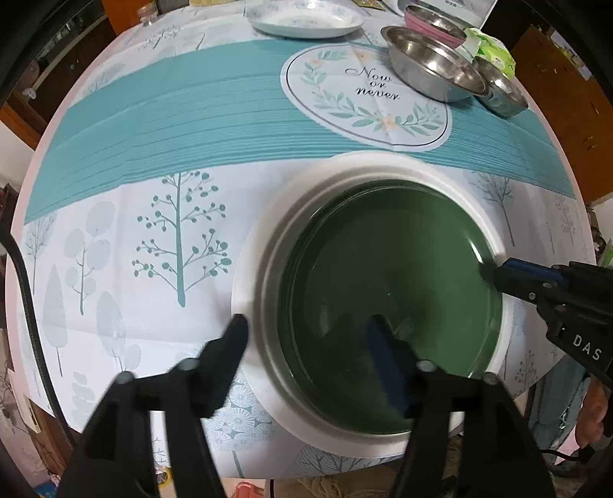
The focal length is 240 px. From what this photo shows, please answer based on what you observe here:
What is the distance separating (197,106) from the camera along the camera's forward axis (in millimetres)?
180

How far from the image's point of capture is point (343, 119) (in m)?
0.19

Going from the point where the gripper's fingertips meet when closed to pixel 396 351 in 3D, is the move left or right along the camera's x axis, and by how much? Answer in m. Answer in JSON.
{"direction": "right", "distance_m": 0.036}

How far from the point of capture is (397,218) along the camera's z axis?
0.509 ft

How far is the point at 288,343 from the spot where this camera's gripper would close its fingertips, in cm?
2.0

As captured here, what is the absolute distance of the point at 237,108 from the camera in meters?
0.18

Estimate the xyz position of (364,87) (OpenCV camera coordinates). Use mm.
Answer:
(65, -185, 198)

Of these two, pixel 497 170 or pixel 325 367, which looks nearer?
pixel 325 367

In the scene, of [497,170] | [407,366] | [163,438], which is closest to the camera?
[407,366]

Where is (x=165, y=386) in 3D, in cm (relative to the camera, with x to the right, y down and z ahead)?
(-4.7, 4.3, 6.1)

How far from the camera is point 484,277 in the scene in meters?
0.15

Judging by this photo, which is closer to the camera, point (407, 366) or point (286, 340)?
point (407, 366)

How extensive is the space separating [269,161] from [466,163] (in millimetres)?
199

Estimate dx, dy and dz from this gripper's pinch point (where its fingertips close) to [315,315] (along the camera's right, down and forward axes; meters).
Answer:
(0.007, 0.000, 0.012)

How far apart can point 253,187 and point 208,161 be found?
0.158 feet

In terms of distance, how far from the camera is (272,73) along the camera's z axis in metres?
0.20

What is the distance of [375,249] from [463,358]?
0.368 ft

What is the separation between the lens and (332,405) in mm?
130

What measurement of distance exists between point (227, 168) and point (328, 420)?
19.5cm

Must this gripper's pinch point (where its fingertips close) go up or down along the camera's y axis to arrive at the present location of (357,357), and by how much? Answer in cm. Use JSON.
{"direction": "down", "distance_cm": 2.8}

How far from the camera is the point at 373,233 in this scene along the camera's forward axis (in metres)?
0.15

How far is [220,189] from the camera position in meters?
0.16

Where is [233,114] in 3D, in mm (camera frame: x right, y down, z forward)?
(-66, -133, 180)

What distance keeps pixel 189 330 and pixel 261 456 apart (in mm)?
110

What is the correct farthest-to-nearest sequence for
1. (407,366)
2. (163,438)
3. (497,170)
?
(497,170) > (163,438) > (407,366)

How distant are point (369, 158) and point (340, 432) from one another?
190mm

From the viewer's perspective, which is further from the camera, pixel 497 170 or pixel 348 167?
pixel 497 170
